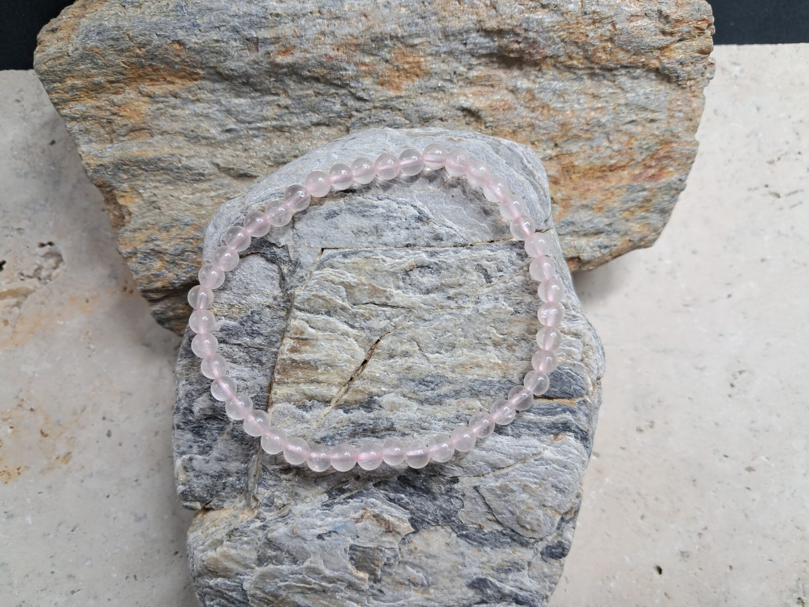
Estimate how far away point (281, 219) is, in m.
0.104
